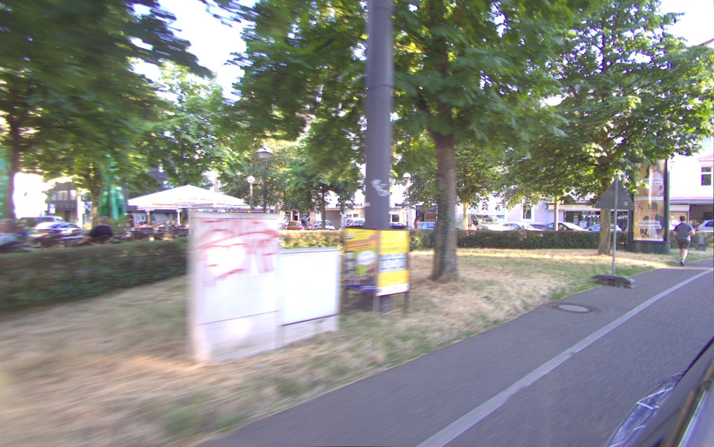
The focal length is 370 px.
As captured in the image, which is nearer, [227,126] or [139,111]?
[139,111]

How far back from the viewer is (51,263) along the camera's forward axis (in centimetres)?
565

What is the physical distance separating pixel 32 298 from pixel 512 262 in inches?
413

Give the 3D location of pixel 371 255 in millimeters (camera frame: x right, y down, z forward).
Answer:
(264, 481, 5126)

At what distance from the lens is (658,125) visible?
11.4 metres

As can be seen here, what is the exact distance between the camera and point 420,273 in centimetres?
821

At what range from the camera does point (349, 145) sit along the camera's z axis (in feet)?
160

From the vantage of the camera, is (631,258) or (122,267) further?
(631,258)

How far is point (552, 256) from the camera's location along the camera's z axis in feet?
40.8

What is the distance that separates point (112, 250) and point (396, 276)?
17.6ft

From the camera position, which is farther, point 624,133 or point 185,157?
point 185,157

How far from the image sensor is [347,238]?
542 centimetres

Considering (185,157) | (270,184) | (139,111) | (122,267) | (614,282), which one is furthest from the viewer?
(270,184)

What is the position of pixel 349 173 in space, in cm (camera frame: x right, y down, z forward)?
(-20, -283, 2357)

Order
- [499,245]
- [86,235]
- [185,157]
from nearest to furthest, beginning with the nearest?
[86,235] → [499,245] → [185,157]

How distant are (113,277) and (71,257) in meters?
0.74

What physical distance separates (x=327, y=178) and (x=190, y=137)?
1428 centimetres

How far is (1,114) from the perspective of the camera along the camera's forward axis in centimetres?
960

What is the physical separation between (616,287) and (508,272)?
2204 mm

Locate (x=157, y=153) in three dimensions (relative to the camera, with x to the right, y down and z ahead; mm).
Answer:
(-12785, -4130, 24202)

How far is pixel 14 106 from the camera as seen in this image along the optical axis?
9.93m

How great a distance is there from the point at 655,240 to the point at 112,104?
773 inches

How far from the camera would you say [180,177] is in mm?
23396
